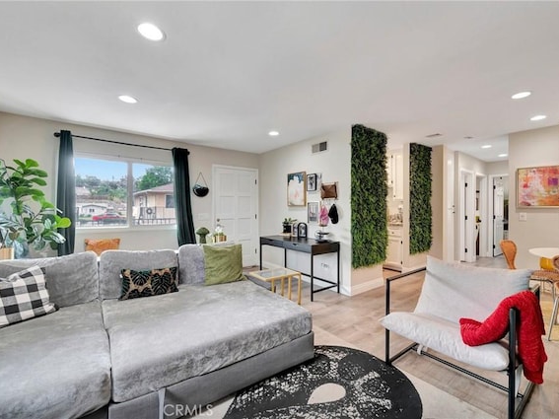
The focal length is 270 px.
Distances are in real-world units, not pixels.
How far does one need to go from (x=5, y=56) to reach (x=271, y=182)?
13.3ft

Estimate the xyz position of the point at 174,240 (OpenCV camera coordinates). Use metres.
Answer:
(-1.88, 0.55, 4.93)

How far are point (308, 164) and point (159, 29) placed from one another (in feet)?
10.5

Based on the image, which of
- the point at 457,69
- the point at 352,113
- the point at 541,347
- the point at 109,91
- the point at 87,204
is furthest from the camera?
the point at 87,204

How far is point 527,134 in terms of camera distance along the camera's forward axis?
13.3 ft

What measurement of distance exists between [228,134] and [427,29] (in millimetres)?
3255

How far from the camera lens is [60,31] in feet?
6.14

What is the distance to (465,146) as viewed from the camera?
5.14m

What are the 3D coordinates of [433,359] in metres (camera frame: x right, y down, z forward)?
(1.31, 1.27, 2.22)

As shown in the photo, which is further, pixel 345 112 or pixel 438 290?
pixel 345 112

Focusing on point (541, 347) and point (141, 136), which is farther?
point (141, 136)

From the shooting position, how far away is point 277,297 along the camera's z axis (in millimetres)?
2483

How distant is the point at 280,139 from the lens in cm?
473

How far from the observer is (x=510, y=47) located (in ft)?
6.28

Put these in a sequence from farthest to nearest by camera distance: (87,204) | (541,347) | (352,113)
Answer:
(87,204)
(352,113)
(541,347)

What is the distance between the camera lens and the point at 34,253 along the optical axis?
3658 millimetres

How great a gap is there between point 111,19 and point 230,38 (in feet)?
2.39

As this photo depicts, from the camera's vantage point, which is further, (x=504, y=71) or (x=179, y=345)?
(x=504, y=71)

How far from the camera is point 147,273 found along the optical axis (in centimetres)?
266

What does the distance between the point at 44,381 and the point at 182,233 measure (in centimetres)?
355

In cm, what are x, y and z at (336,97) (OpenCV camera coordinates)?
(62, -120, 284)

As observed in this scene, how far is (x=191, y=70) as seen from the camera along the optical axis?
2.36 m

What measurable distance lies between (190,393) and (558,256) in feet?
9.76
